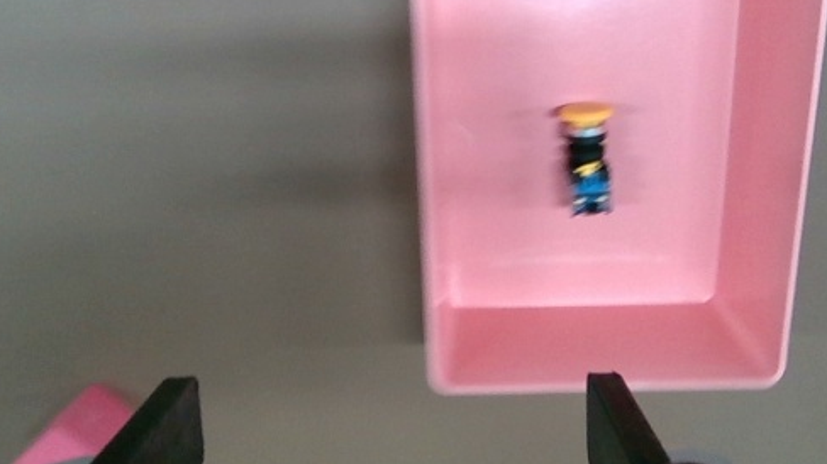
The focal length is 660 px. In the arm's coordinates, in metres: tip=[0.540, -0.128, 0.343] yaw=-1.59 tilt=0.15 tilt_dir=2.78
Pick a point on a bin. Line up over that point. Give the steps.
Bin: pixel (426, 160)
Going straight down, the gripper lands at: (442, 107)
Gap right in the picture: about -0.008 m
Gap up in the picture: about -0.017 m
Picture right, in the arm's axes = (cos(yaw), sin(yaw)) = (cos(-1.59), sin(-1.59)) = (-0.019, -1.000)
Picture up, in the arm's axes = (-sin(yaw), cos(yaw)) = (1.000, -0.019)
Move = gap right * picture right + gap up * picture up = -0.008 * (-0.019, -1.000) + (-0.017) * (1.000, -0.019) = (-0.017, 0.008) m
New position = tip + move = (0.540, -0.128) + (-0.017, 0.008) = (0.523, -0.120) m
Distance to move = sqrt((-0.017)^2 + 0.008^2) = 0.019 m
Lined up before moving (within 0.02 m)? 0.019 < 0.02, so yes
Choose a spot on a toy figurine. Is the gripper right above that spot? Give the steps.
Toy figurine: pixel (585, 156)
Going straight down, the gripper lands at: (442, 107)
Gap right in the picture: about 0.105 m
Gap up in the picture: about -0.031 m
Picture right, in the arm's axes = (cos(yaw), sin(yaw)) = (cos(-1.59), sin(-1.59)) = (-0.019, -1.000)
Picture up, in the arm's axes = (-sin(yaw), cos(yaw)) = (1.000, -0.019)
Move = gap right * picture right + gap up * picture up = 0.105 * (-0.019, -1.000) + (-0.031) * (1.000, -0.019) = (-0.033, -0.104) m
New position = tip + move = (0.540, -0.128) + (-0.033, -0.104) = (0.507, -0.232) m
Distance to move = sqrt((-0.033)^2 + (-0.104)^2) = 0.109 m
Lined up (within 0.02 m)? 0.109 >= 0.02, so no
